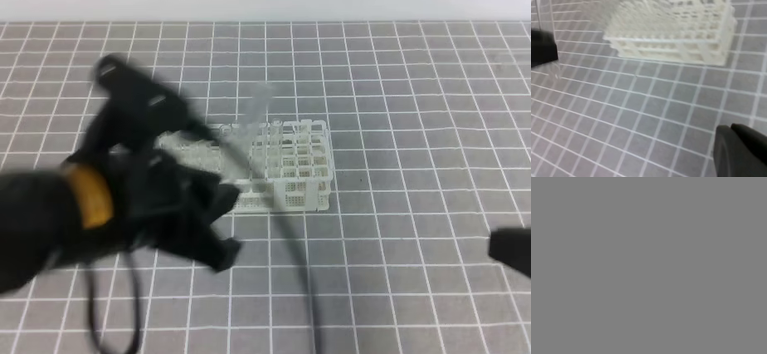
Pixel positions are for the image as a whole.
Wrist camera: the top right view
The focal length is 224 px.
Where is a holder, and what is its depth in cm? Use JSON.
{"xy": [678, 40], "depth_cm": 37.3}
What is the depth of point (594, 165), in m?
0.410
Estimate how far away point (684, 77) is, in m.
0.415
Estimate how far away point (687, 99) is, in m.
0.391
